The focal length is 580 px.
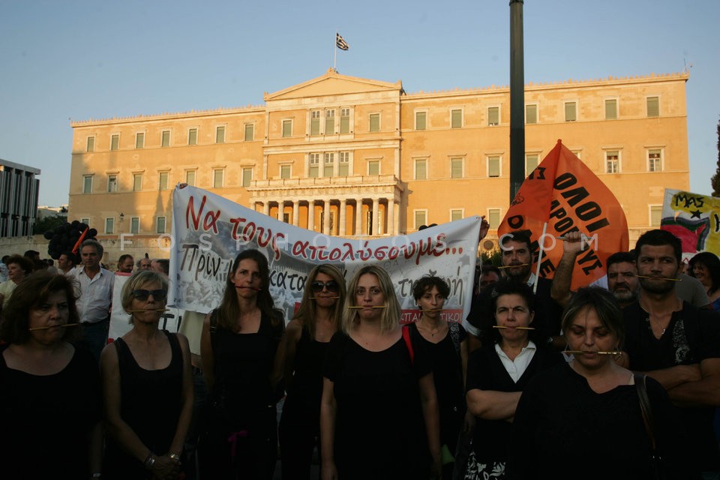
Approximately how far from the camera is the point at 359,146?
40938mm

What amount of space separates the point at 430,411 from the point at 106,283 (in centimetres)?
453

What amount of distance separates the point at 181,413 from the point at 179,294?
6.07 ft

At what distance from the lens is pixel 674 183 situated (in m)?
36.1

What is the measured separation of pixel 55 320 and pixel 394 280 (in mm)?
3071

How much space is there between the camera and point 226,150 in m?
44.4

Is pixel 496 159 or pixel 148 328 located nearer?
pixel 148 328

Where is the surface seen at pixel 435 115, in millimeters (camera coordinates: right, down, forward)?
(5272, -8734, 40406)

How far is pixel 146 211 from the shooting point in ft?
151

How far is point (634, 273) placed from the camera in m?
4.16

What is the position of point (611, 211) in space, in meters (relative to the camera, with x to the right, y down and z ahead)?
(2.13, -0.24, 4.89)

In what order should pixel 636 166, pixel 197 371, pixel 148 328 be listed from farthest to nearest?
pixel 636 166 → pixel 197 371 → pixel 148 328

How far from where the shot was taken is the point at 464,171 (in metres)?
39.8

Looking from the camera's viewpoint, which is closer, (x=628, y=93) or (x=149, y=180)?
(x=628, y=93)

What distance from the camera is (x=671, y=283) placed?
2.93 metres

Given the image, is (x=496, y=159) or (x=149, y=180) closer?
(x=496, y=159)

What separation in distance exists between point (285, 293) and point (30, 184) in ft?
251

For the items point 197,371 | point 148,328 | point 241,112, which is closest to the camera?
point 148,328

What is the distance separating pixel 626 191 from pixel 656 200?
1820 mm

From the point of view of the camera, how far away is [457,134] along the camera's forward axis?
40.1 metres

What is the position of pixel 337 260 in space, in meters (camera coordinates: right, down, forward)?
(-0.21, 0.19, 5.20)

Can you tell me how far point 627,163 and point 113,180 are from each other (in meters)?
39.1

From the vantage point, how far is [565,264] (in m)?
3.64
